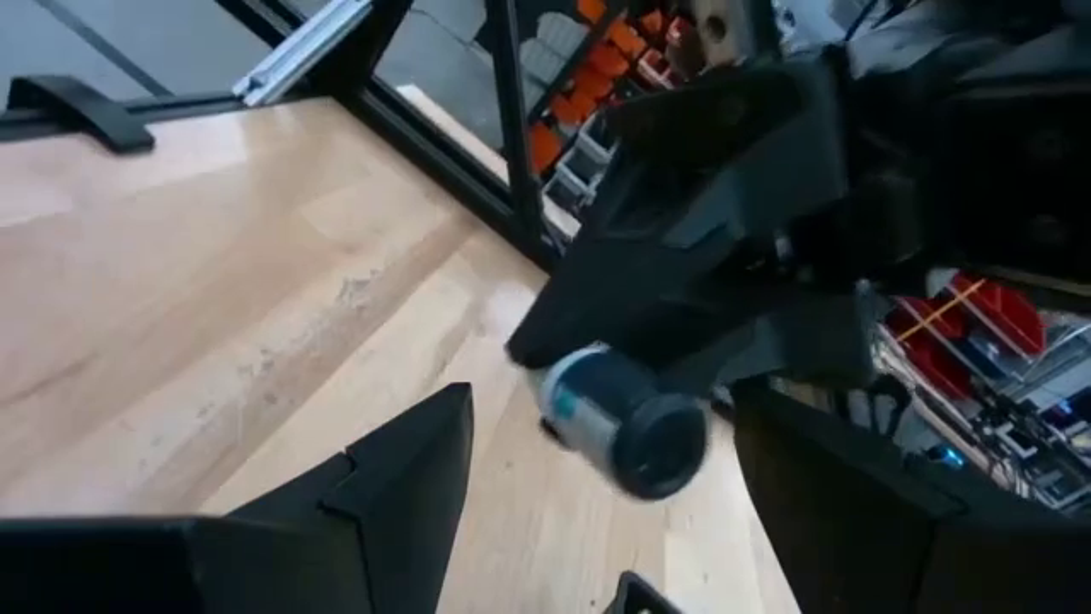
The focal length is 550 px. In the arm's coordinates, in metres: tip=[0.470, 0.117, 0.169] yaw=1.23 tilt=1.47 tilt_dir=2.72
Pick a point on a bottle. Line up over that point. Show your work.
Bottle: pixel (617, 418)
Where the gripper would land: (603, 405)
Gap right in the picture ≈ -0.008 m, after correcting for the viewing angle (in raw pixels, the point is right of the landing spot)
Gap up in the picture ≈ -0.021 m
Picture right, in the arm's axes = (cos(yaw), sin(yaw)) = (cos(1.23), sin(1.23)) = (0.334, 0.942)
Picture up, in the arm's axes = (-sin(yaw), cos(yaw)) = (-0.942, 0.334)
Move = gap right × picture right + gap up × picture up = -0.008 × (0.334, 0.942) + (-0.021) × (-0.942, 0.334) = (0.017, -0.015) m
Target = tip + move = (0.470, 0.117) + (0.017, -0.015) = (0.487, 0.102) m
Length of the move = √(0.017² + (-0.015)²) = 0.023 m
Lined up already (within 0.02 m)? 0.023 ≥ 0.02, so no
